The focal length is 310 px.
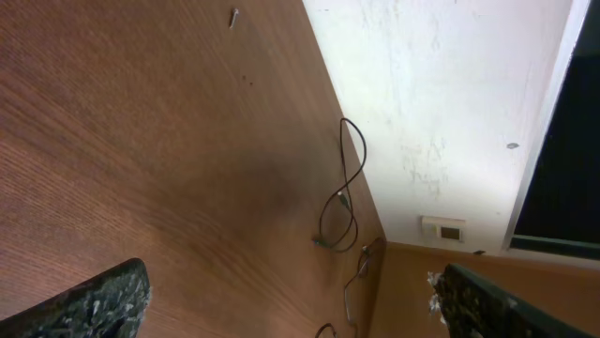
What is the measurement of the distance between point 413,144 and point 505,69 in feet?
0.800

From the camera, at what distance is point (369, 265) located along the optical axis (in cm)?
95.9

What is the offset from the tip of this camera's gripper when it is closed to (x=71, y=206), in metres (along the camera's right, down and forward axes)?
(-0.164, -0.008, 0.121)

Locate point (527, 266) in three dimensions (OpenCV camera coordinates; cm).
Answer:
(72.1, 30.7, 95.9)

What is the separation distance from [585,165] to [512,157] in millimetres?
179

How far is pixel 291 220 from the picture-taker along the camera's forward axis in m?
0.501

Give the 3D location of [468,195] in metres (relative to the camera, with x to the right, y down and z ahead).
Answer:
(0.437, 0.068, 0.791)

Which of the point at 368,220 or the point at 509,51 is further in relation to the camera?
the point at 368,220

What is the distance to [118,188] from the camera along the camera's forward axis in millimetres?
246

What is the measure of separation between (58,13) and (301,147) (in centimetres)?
36.5

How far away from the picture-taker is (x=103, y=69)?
232mm

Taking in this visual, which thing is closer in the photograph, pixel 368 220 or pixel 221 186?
pixel 221 186

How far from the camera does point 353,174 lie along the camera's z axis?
77.7 centimetres

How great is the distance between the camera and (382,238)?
110.7cm

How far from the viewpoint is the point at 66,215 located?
0.214 meters

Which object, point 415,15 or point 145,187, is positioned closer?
point 145,187

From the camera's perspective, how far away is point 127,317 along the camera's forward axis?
8.3 cm

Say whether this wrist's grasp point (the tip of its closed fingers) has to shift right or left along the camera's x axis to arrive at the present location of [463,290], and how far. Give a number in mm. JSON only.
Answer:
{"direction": "right", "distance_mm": 46}

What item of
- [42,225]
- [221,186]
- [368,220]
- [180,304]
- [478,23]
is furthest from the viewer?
[368,220]

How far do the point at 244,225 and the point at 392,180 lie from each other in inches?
22.00

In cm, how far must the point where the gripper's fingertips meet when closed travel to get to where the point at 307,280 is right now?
50.4

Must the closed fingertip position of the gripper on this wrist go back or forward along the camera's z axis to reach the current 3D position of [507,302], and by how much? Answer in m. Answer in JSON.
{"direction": "back", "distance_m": 0.026}

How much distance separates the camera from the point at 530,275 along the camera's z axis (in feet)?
3.081

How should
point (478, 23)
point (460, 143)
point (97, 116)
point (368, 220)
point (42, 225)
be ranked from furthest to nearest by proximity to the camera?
point (368, 220) → point (460, 143) → point (478, 23) → point (97, 116) → point (42, 225)

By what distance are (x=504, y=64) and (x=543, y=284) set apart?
0.784 m

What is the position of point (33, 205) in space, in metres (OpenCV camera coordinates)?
(-0.175, 0.023, 0.197)

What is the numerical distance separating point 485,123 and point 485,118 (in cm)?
1.4
